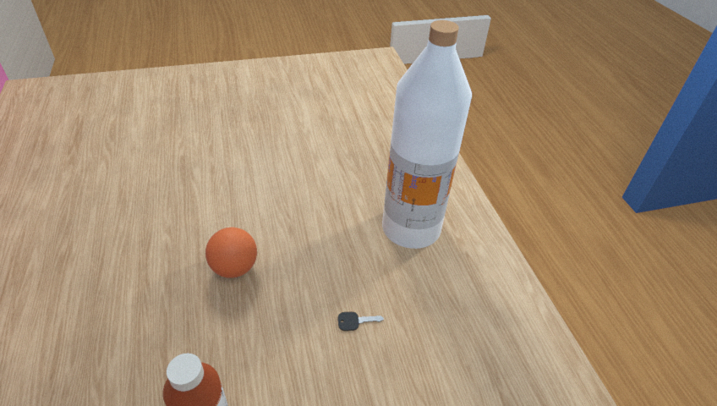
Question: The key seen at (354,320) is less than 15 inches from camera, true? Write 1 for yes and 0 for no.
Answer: 0

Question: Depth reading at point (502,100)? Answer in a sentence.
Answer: The distance from the camera to point (502,100) is 90.0 inches.

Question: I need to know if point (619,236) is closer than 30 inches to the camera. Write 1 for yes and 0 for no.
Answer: 0

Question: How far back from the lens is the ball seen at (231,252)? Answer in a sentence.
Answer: Judging by eye, the ball seen at (231,252) is 25.1 inches from the camera.

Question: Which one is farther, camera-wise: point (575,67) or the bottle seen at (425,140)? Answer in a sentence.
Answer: Checking point (575,67) against the bottle seen at (425,140), the farther from the camera turns out to be point (575,67).

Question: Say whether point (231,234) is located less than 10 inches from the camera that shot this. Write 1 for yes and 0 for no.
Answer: 0

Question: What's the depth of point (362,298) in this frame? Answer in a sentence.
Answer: The distance from the camera to point (362,298) is 26.2 inches.

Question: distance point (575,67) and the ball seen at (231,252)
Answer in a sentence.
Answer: The vector from point (575,67) to the ball seen at (231,252) has a length of 93.4 inches.

